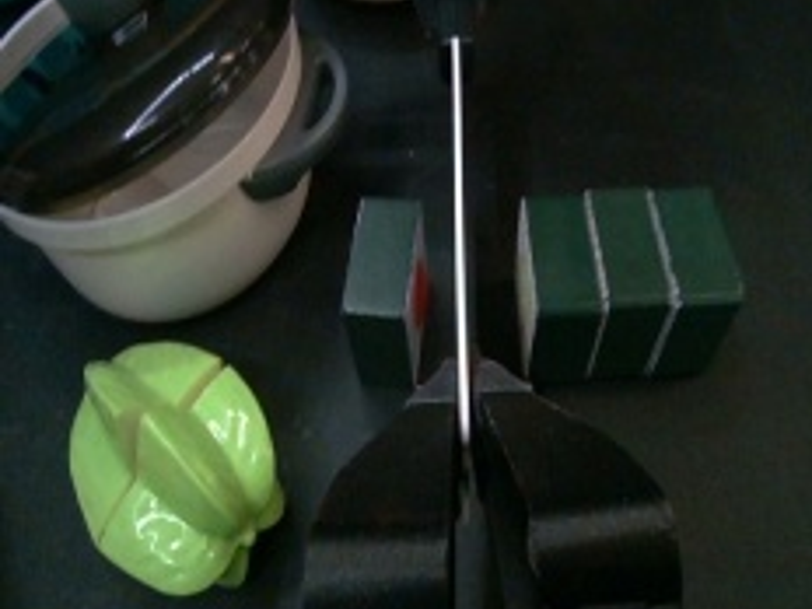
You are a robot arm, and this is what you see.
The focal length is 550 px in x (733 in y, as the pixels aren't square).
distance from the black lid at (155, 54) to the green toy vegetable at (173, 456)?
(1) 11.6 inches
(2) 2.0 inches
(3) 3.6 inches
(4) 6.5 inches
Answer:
(3) 3.6 inches
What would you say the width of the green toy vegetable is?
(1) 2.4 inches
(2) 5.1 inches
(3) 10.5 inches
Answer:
(1) 2.4 inches
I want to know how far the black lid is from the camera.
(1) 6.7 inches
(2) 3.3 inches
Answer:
(1) 6.7 inches
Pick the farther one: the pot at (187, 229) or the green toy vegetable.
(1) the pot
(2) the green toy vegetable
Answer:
(1) the pot
